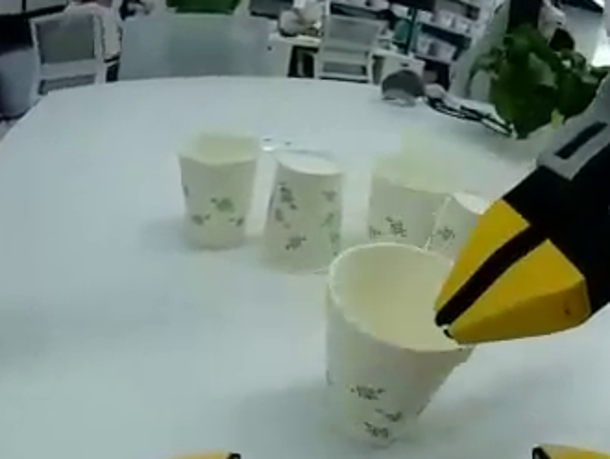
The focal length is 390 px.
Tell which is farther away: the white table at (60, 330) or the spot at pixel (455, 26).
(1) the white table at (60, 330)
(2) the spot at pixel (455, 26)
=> 2
